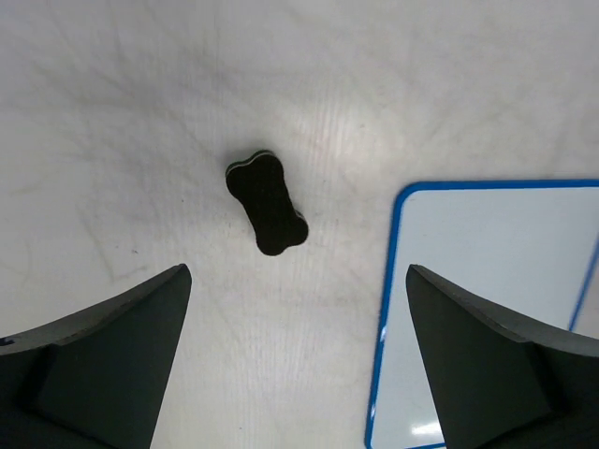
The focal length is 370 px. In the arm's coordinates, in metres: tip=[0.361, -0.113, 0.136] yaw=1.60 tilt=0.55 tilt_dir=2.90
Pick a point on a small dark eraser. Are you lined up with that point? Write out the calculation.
Small dark eraser: pixel (255, 178)
Spot straight below the gripper: (274, 200)
Gap right in the image ≈ -0.013 m
Gap up in the image ≈ 0.016 m
Image right, in the arm's axes = (cos(yaw), sin(yaw)) = (cos(1.60), sin(1.60)) = (-0.029, 1.000)
Image up, in the arm's axes = (-sin(yaw), cos(yaw)) = (-1.000, -0.029)
Move = gap right × image right + gap up × image up = -0.013 × (-0.029, 1.000) + 0.016 × (-1.000, -0.029) = (-0.016, -0.013) m
New position = tip + move = (0.361, -0.113) + (-0.016, -0.013) = (0.345, -0.126) m
Length of the move = √((-0.016)² + (-0.013)²) = 0.021 m
Lined up (within 0.02 m)? 0.021 ≥ 0.02, so no
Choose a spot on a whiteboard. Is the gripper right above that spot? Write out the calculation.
Whiteboard: pixel (515, 242)
Spot straight below the gripper: (274, 200)
Gap right in the image ≈ 0.209 m
Gap up in the image ≈ -0.053 m
Image right, in the arm's axes = (cos(yaw), sin(yaw)) = (cos(1.60), sin(1.60)) = (-0.029, 1.000)
Image up, in the arm's axes = (-sin(yaw), cos(yaw)) = (-1.000, -0.029)
Move = gap right × image right + gap up × image up = 0.209 × (-0.029, 1.000) + (-0.053) × (-1.000, -0.029) = (0.047, 0.211) m
New position = tip + move = (0.361, -0.113) + (0.047, 0.211) = (0.408, 0.098) m
Length of the move = √(0.047² + 0.211²) = 0.216 m
Lined up (within 0.02 m)? 0.216 ≥ 0.02, so no
